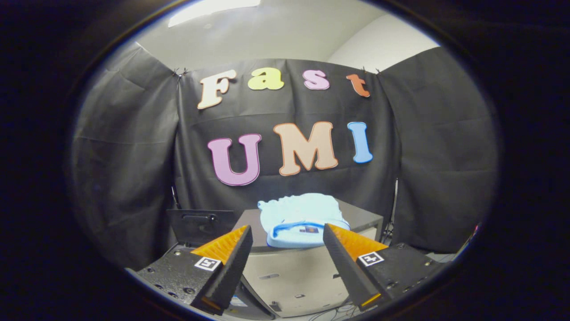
Operator: Quick check: how far is the light-blue clothes at (303, 218) from the dark upright panel at (201, 225), in inches?
Robot: 18.0 in
Operator: Quick check: how far is the spot at (295, 60) from the spot at (322, 207), in inches?
Robot: 43.4 in
Operator: Quick check: how far is the spot at (274, 197) from the spot at (311, 72), in inches?
Robot: 37.6 in
Operator: Quick check: how far is the spot at (193, 236) from the spot at (256, 93), in inches?
Robot: 36.9 in
Operator: Verify: the light-blue clothes at (303, 218) has smaller depth from the camera than the dark upright panel at (201, 225).
Robot: yes
Operator: camera to the spot at (311, 72) distance pls
Give it in inches.
Robot: 31.3 in
